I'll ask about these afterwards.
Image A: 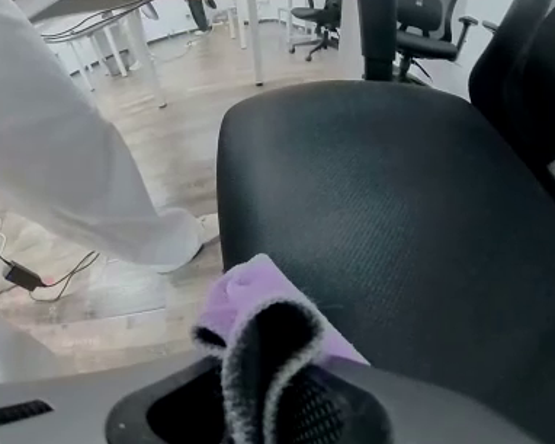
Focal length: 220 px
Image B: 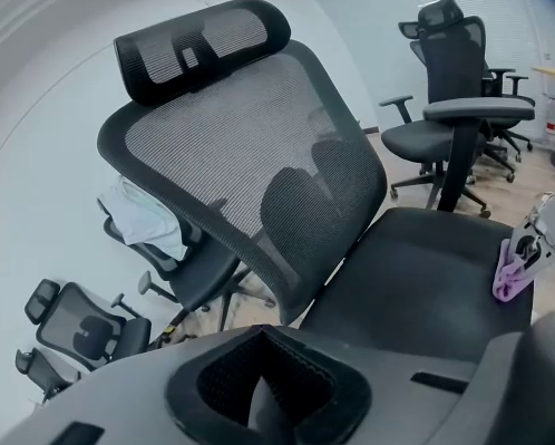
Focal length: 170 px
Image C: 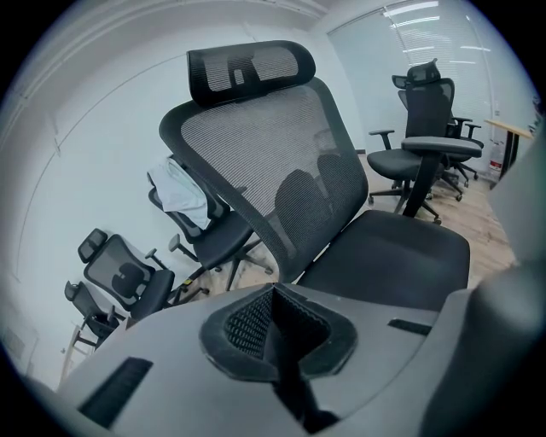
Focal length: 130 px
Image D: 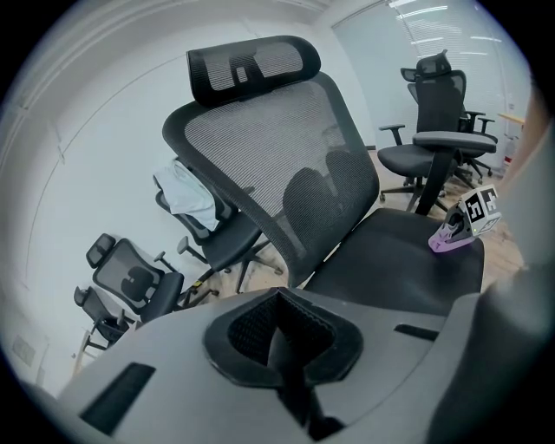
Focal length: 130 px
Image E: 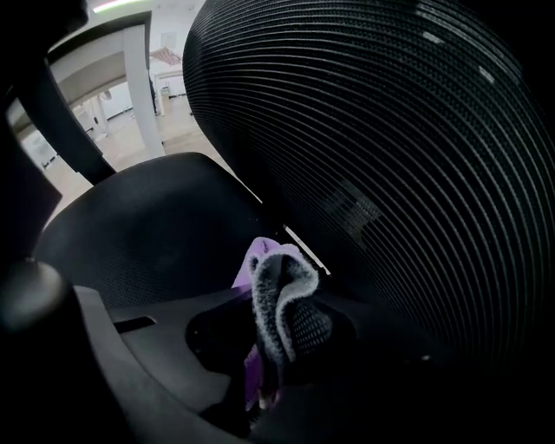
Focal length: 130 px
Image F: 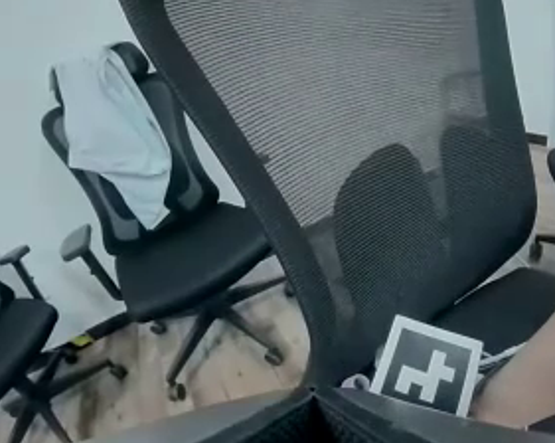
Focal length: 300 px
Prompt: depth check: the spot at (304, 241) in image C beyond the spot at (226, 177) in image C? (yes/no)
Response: Yes

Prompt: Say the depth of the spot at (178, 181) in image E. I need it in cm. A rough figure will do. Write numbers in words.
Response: Fourteen centimetres

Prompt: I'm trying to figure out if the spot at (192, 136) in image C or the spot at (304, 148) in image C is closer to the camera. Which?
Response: The spot at (192, 136) in image C

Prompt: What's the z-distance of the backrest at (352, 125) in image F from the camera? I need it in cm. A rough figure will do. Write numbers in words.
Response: Thirty-one centimetres

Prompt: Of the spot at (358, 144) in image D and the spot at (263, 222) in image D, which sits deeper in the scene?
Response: The spot at (358, 144) in image D

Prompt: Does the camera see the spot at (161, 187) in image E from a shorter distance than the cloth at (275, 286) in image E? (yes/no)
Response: No

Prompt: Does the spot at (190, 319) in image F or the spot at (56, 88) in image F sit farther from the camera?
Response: The spot at (190, 319) in image F

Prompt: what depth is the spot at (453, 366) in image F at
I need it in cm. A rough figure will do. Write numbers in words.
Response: Sixteen centimetres

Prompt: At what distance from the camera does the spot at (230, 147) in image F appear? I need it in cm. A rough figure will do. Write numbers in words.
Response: Twenty-seven centimetres

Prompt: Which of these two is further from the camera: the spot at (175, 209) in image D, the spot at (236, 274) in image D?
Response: The spot at (236, 274) in image D

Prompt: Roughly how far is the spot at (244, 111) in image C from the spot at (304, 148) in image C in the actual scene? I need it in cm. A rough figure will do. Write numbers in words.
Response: Eighteen centimetres

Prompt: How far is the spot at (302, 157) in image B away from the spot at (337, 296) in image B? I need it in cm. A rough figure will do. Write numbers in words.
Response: Thirty-four centimetres

